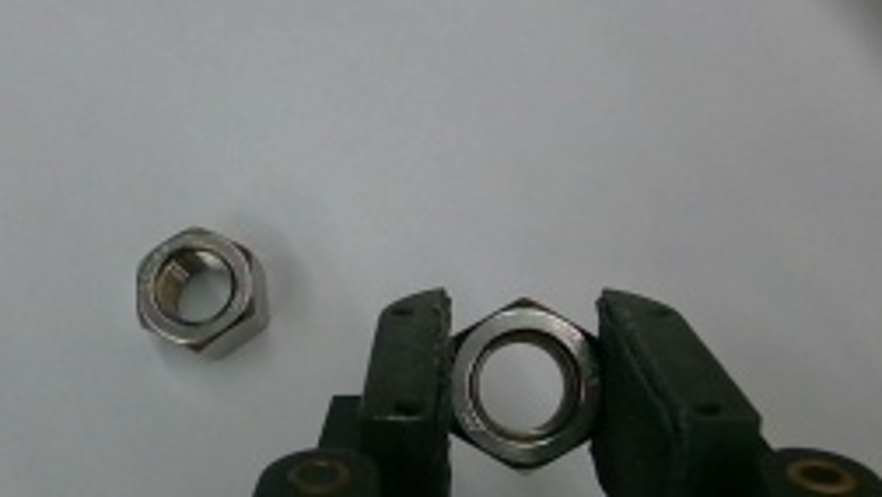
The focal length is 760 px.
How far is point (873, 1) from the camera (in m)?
0.16
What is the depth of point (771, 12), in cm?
16.3
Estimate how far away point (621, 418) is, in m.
0.09
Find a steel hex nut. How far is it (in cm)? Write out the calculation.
Pixel: (470, 393)
Endpoints: (525, 302), (525, 467)
Size in pixels = 467 - 302 = 165 px
Actual size ≈ 2.0 cm
Depth = focal length · actual size / size in pixels = 760 · 2.0 / 165 = 9.2 cm
